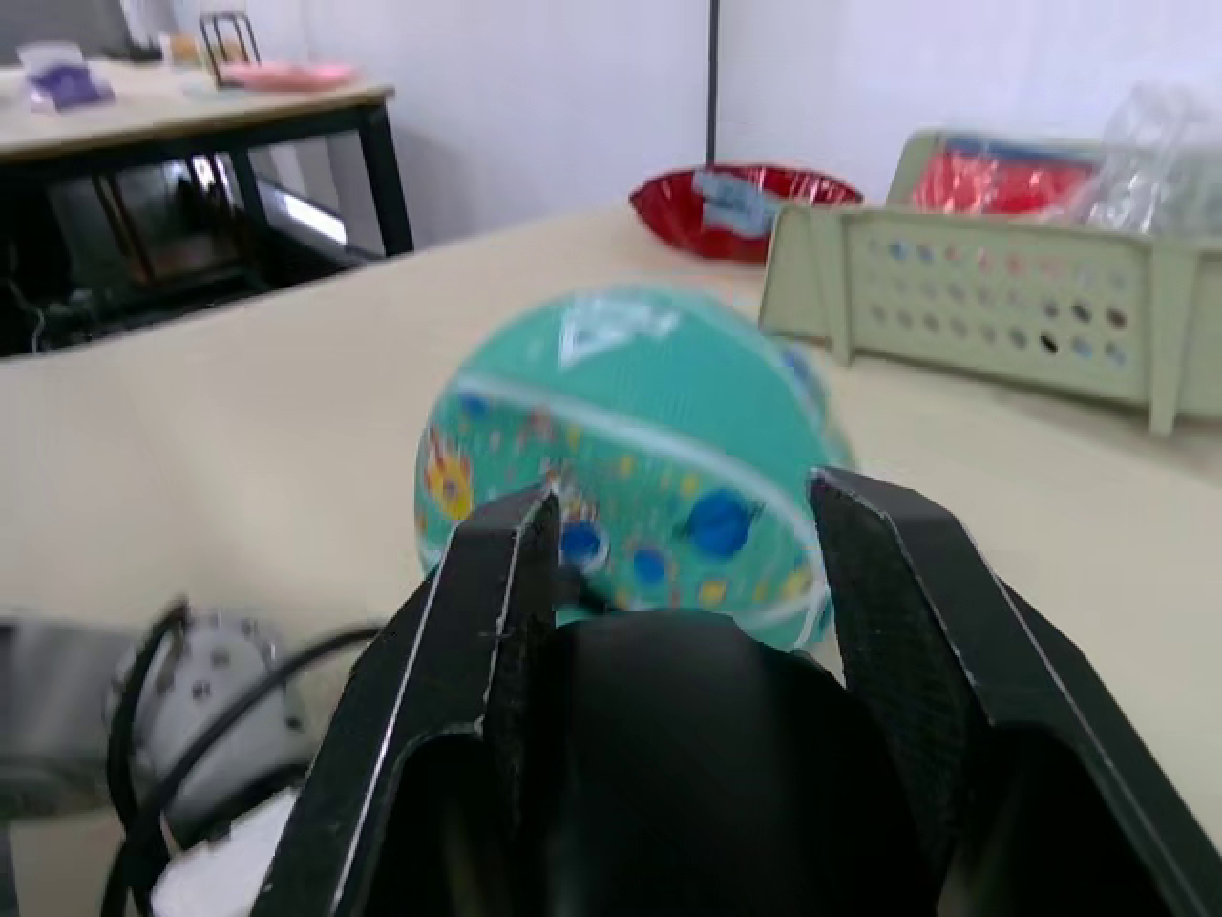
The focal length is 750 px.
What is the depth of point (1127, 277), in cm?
42.6
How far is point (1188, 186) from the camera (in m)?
0.471
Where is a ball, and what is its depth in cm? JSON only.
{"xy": [676, 428], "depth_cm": 22.9}
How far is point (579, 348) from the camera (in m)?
0.246
